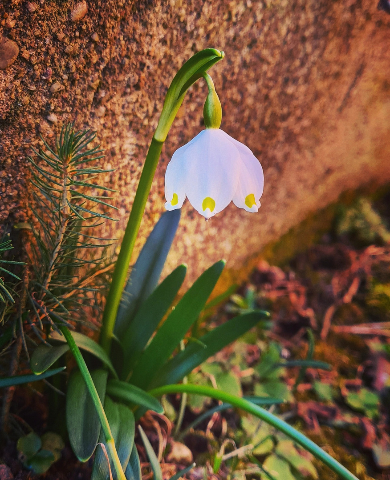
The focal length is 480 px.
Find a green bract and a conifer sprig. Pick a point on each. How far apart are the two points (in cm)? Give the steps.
Green bract: at (183, 86), depth ≈ 15.9 cm
Conifer sprig: at (67, 226), depth ≈ 17.3 cm
Difference across the image ≈ 6.2 cm
Depth difference = 17.3 - 15.9 = 1.4 cm
Total distance = √(difference across the image² + depth difference²) = √(6.2² + 1.4²) = 6.4 cm
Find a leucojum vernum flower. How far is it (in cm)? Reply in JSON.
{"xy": [214, 168], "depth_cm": 14.2}
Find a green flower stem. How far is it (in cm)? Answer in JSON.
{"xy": [129, 244], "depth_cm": 18.0}
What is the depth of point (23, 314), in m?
0.176
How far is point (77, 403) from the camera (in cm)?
17.4
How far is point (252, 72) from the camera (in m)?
0.262
